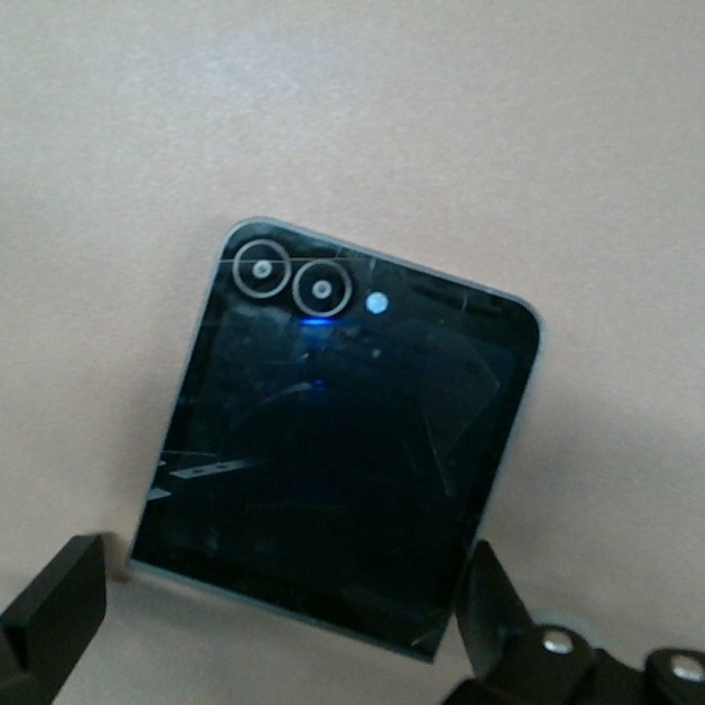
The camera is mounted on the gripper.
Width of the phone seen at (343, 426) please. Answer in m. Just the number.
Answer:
0.074
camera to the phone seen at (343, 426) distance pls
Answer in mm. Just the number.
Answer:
136
